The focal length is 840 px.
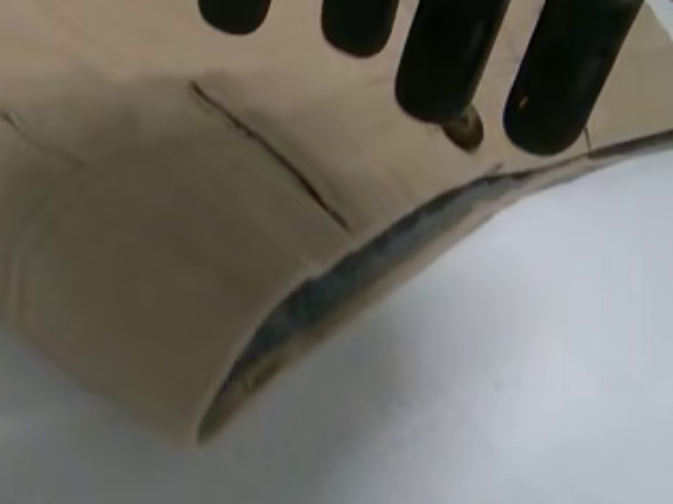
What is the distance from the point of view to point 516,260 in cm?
25.8

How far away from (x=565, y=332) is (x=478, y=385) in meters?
0.047

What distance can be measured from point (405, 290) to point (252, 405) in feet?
0.216

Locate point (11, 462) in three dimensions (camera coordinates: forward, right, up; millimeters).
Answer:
(132, -52, -34)

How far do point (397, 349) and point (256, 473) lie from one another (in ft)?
0.184

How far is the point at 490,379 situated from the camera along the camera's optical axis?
0.209 m

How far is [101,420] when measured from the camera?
14.5 centimetres

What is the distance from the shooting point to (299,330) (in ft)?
0.614

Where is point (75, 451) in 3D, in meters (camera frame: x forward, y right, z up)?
(0.138, -0.044, -0.034)

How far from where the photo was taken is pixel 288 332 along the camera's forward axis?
185 millimetres

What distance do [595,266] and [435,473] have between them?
0.124 m

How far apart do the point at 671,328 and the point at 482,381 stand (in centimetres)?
9.3

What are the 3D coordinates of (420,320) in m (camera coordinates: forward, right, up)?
(0.213, 0.020, -0.017)

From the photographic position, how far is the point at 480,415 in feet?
0.648

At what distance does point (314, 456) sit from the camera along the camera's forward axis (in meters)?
0.165

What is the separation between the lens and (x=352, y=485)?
0.540ft

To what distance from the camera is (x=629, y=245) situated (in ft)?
0.987
